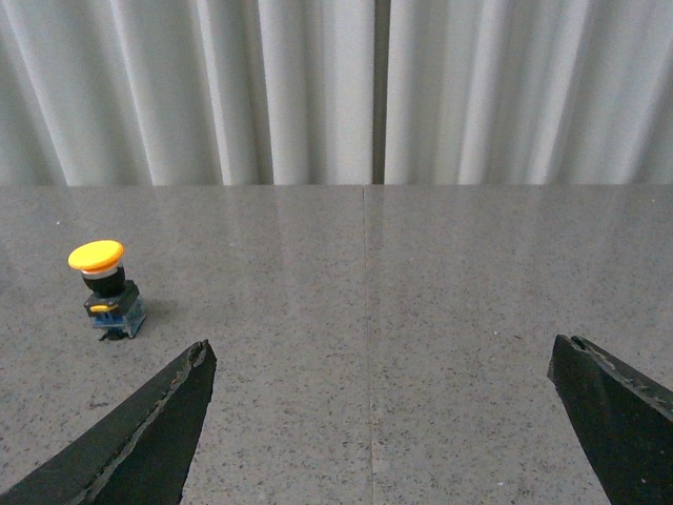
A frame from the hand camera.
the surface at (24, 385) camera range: 0.305 m.
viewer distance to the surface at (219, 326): 0.363 m.
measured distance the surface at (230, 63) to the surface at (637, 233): 0.589 m.
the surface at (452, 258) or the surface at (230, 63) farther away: The surface at (230, 63).
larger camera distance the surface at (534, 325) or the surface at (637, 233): The surface at (637, 233).
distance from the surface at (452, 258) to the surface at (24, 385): 0.403 m.
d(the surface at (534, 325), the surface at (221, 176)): 0.555 m.
